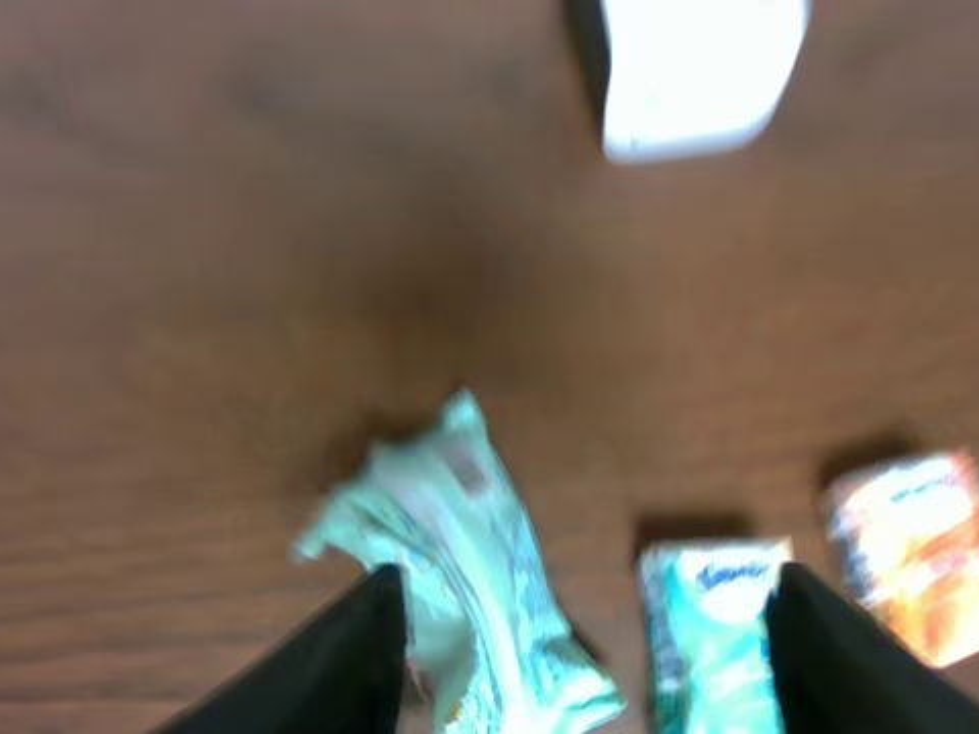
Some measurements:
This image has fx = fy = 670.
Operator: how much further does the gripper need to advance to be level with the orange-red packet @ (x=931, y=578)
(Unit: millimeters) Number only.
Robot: 120
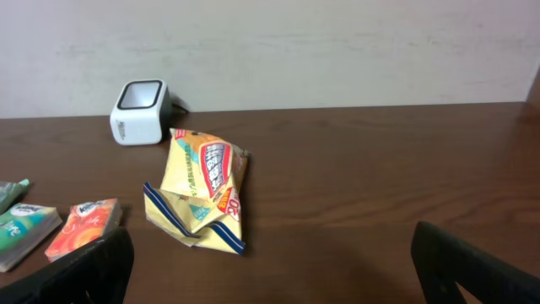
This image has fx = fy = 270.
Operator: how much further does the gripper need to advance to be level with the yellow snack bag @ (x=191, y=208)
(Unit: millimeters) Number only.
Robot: 161
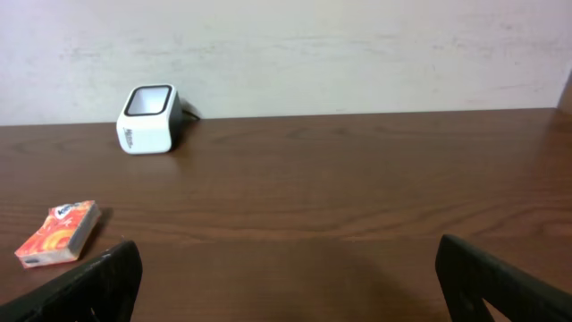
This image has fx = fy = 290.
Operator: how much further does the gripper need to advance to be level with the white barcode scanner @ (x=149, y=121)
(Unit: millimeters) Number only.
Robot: 383
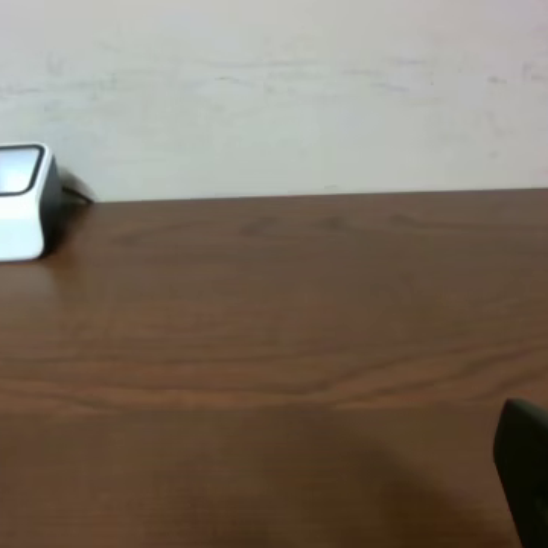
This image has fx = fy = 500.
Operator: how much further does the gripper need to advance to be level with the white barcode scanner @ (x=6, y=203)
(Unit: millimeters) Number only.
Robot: 385
